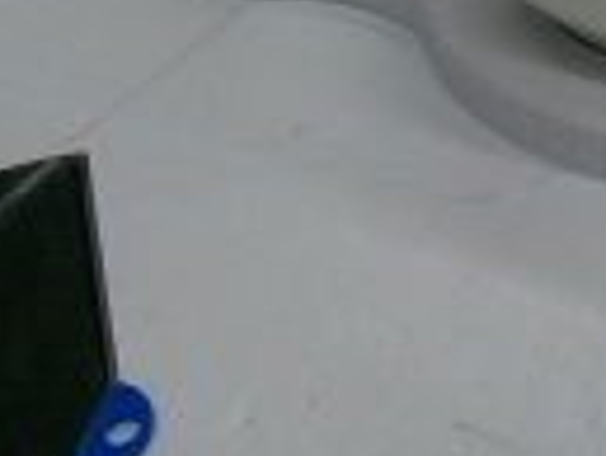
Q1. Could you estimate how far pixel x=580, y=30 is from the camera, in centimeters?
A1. 26.4 centimeters

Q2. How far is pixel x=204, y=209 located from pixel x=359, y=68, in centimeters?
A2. 7.3 centimeters

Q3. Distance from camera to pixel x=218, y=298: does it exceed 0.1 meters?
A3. Yes

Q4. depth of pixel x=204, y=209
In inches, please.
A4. 10.6 inches

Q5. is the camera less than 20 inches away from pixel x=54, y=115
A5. Yes

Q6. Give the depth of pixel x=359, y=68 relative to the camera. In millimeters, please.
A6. 310 millimeters

